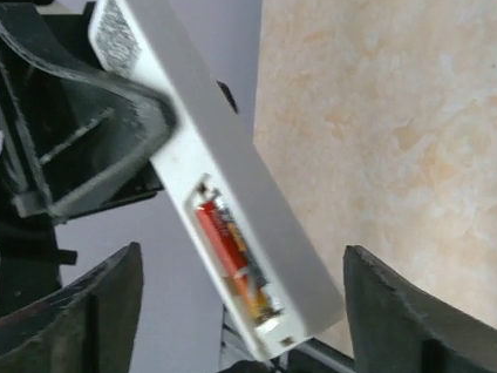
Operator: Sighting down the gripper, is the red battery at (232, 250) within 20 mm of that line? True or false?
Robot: True.
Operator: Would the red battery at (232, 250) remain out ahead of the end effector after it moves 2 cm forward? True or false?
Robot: False.
